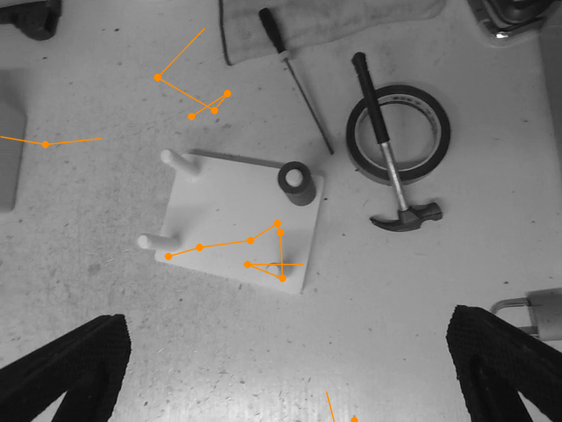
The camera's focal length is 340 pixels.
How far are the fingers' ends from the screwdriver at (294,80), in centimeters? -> 33.7 cm
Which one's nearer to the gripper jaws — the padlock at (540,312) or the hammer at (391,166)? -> the hammer
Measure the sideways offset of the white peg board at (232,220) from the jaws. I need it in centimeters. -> left: 5.3 cm
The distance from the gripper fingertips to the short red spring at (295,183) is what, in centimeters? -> 20.2 cm
